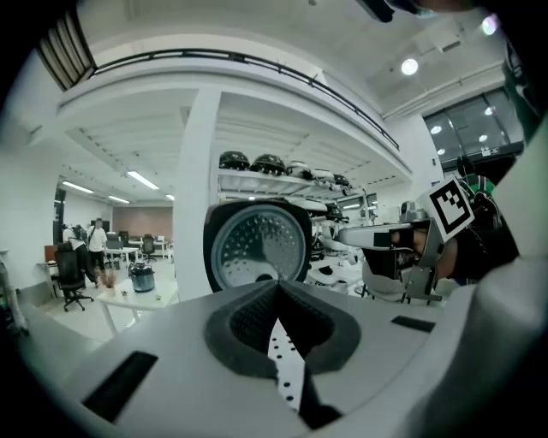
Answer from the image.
Of the two, the spot at pixel (183, 221) and the spot at pixel (387, 192), the farther is the spot at pixel (387, 192).
Of the two, the spot at pixel (286, 185) and the spot at pixel (258, 168), the farther is the spot at pixel (286, 185).
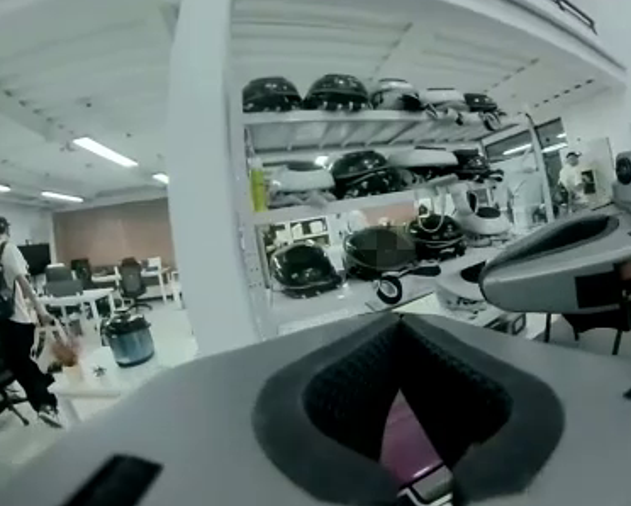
Of the two, the spot at pixel (460, 306) and the white pillar seen at (206, 148), the farther is the spot at pixel (460, 306).
Of the two, the spot at pixel (594, 264) and the spot at pixel (272, 106), the farther is the spot at pixel (272, 106).
